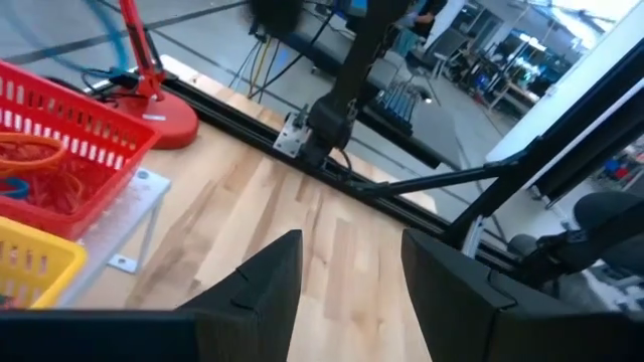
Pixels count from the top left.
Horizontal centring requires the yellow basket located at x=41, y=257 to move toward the right.
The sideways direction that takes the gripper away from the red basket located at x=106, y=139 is right.
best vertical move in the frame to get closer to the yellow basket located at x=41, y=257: down
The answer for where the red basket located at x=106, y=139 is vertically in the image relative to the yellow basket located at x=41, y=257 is up.
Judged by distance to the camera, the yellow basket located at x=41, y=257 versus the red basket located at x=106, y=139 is closer.
